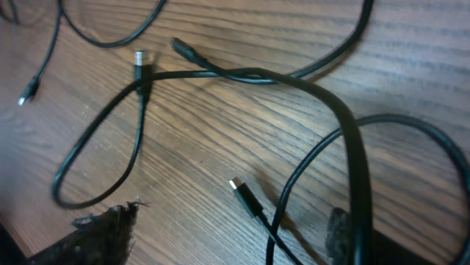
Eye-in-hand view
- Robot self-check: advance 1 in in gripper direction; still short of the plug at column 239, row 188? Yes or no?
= Yes
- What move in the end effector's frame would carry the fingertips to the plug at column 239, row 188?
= Right: 0.2 in, down: 1.3 in and forward: 2.4 in
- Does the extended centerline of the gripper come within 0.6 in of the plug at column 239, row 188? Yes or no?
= No
